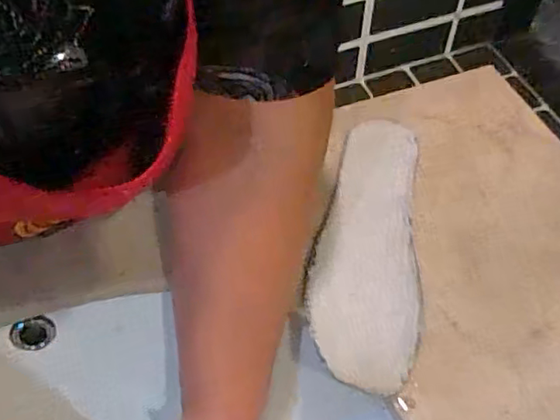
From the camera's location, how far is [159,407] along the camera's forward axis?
476mm

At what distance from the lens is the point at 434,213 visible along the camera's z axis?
44.1 cm

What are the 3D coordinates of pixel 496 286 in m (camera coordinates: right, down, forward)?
(0.155, 0.055, 0.409)

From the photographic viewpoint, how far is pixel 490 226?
438 mm

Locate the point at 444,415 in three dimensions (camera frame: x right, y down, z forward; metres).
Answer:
(0.101, 0.126, 0.351)

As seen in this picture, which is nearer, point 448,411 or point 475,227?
point 448,411

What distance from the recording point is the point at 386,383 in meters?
0.360

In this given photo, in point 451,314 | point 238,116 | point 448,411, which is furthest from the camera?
point 451,314

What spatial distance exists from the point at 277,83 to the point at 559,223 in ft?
0.883

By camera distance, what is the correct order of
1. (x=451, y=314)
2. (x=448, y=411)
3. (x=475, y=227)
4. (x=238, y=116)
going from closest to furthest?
(x=238, y=116) < (x=448, y=411) < (x=451, y=314) < (x=475, y=227)

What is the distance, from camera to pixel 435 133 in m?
0.491

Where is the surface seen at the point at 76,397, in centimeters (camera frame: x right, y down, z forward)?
(-16.6, 15.3, 47.0)

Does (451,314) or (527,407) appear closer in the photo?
(527,407)

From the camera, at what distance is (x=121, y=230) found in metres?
0.430

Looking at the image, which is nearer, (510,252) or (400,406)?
(400,406)

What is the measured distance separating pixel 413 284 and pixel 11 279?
11.20 inches

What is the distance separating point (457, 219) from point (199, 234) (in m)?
0.208

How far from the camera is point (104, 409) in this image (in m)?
0.472

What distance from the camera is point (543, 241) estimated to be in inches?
16.82

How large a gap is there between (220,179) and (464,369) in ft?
0.652

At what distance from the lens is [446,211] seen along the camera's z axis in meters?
0.444

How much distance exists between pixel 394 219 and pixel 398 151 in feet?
0.229

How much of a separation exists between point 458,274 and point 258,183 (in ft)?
0.577
